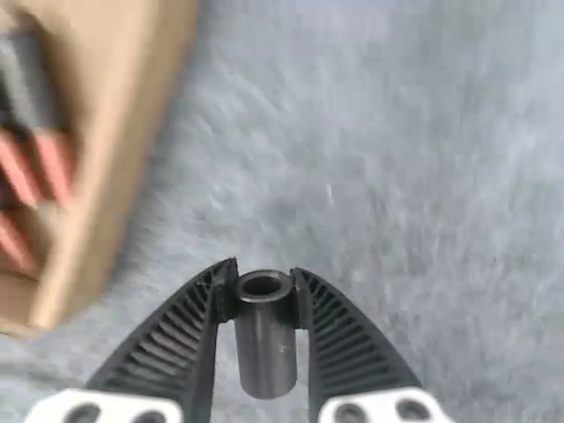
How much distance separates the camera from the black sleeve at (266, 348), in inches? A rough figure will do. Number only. 5
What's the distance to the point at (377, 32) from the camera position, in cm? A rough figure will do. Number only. 17
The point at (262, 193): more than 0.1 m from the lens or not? Yes.
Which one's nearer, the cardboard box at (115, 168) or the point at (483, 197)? cardboard box at (115, 168)
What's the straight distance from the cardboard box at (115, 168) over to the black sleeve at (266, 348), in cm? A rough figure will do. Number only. 8
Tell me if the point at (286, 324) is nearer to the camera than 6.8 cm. No.
